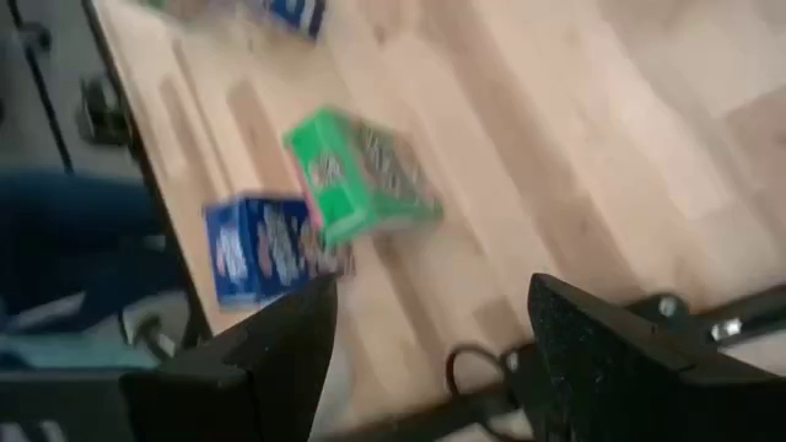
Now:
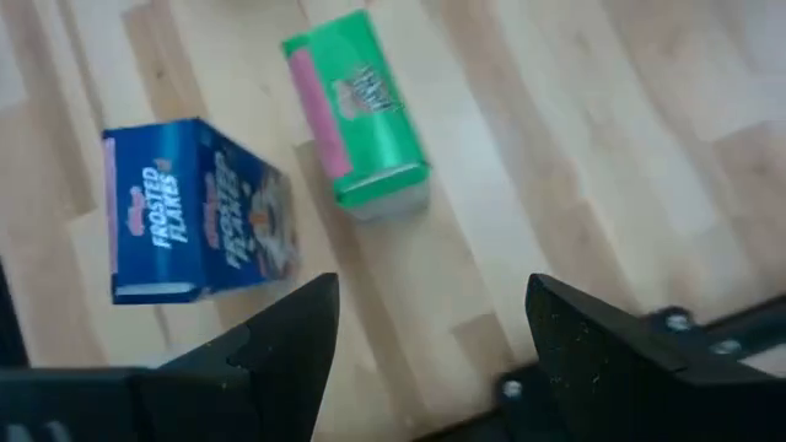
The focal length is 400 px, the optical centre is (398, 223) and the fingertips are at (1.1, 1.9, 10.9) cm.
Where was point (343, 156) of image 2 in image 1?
[318, 214]
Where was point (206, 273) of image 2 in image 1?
[261, 285]
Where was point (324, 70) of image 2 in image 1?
[302, 154]
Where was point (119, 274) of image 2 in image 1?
[218, 290]
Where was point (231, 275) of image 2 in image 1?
[284, 283]
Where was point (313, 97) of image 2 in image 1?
[299, 173]
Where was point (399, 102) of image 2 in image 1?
[353, 168]
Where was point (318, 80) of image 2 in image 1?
[299, 161]
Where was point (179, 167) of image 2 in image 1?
[239, 226]
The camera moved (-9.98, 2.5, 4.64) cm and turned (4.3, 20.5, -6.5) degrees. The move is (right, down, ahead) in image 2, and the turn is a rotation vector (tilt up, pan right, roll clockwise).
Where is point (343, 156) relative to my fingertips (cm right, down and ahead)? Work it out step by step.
In image 1: (318, 214)
Lens distortion: small
With the camera's turn undone = (318, 214) rotated by (-4.3, -20.5, 6.5) degrees = (150, 226)
Disparity in x = 150 − 343 = -193 px
Pixels from centre = 150 − 398 = -248 px
Depth = (focal length × move right − pixels from centre × move ahead) / disparity = (400 × (-9.98) − (-248) × 4.64) / (-193) = (-3992 − (-1150.72)) / (-193) = -2841.28 / (-193) = 14.7 cm
Right of the camera = (x − centre x) × depth / focal length = (343 − 398) × 14.7 / 400 = -2.0 cm
Down from the camera = (y − centre y) × depth / focal length = (156 − 223) × 14.7 / 400 = -2.5 cm
From the fingertips = (right, down, depth) − fingertips = (-2.0, -2.5, 14.7) − (1.1, 1.9, 10.9) = (-3.1, -4.4, 3.8) cm
Between the fingers? no
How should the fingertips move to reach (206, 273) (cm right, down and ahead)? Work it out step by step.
In image 1: (261, 285)
Lens distortion: small
With the camera's turn undone = (261, 285) rotated by (-4.3, -20.5, 6.5) degrees = (55, 305)
Disparity in x = 55 − 206 = -151 px
Pixels from centre = 55 − 398 = -343 px
Depth = (focal length × move right − pixels from centre × move ahead) / disparity = (400 × (-9.98) − (-343) × 4.64) / (-151) = (-3992 − (-1591.52)) / (-151) = -2400.48 / (-151) = 15.9 cm
Right of the camera = (x − centre x) × depth / focal length = (206 − 398) × 15.9 / 400 = -7.6 cm
Down from the camera = (y − centre y) × depth / focal length = (273 − 223) × 15.9 / 400 = 2.0 cm
From the fingertips = (right, down, depth) − fingertips = (-7.6, 2.0, 15.9) − (1.1, 1.9, 10.9) = (-8.7, 0.1, 5.0) cm
Between the fingers? no
